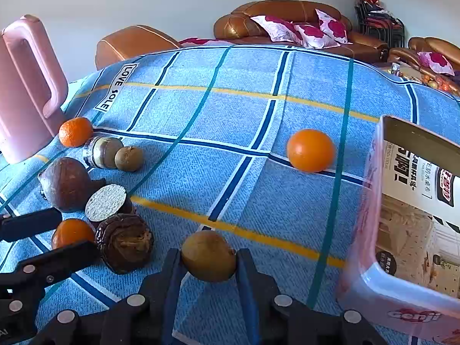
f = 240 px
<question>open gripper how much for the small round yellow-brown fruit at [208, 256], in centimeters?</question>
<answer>2.4</answer>
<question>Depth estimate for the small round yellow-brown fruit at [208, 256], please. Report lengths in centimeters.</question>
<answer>10.9</answer>
